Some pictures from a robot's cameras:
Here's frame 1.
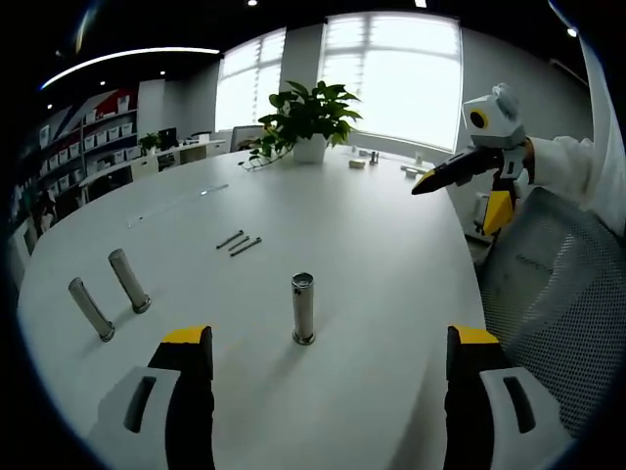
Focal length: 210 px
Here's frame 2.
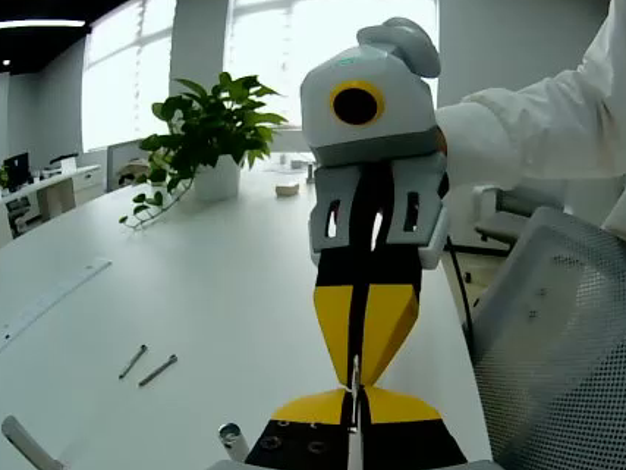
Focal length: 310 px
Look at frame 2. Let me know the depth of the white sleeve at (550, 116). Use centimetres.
23.0 centimeters
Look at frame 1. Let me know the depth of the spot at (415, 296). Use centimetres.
20.3 centimeters
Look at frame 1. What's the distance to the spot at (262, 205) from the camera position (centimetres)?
38.2 centimeters
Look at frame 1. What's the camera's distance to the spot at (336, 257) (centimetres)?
25.5 centimeters
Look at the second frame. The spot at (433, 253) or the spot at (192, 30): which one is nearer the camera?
The spot at (433, 253)
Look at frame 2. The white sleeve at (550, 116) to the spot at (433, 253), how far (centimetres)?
24.0 centimeters
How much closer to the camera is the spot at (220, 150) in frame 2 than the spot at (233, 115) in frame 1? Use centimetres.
237.6 centimeters
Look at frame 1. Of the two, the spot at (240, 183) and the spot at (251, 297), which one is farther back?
The spot at (240, 183)
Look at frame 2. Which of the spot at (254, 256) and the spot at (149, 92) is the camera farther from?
The spot at (149, 92)
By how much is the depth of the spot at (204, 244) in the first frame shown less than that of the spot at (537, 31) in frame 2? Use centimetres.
133.9 centimeters
